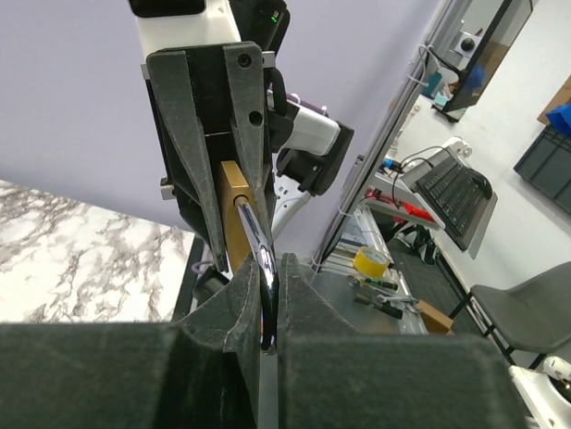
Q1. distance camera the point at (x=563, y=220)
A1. 2.171 m

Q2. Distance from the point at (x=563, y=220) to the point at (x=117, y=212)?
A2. 2.471 m

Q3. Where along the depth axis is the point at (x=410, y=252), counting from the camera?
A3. 3.008 m

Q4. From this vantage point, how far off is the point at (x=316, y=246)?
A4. 0.957 m

